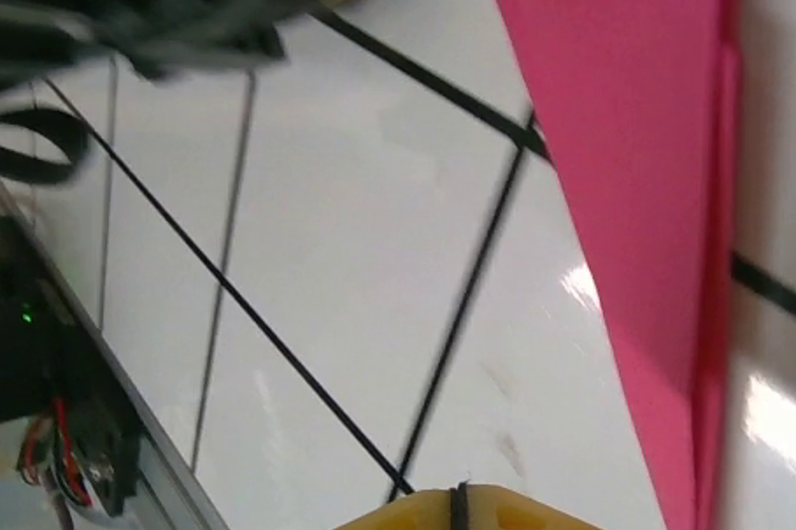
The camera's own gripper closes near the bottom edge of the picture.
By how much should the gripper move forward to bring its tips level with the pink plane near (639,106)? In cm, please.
Around 5.2 centimeters

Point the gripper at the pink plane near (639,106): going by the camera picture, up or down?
Up

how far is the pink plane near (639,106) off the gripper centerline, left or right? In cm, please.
Right 3.1 centimeters

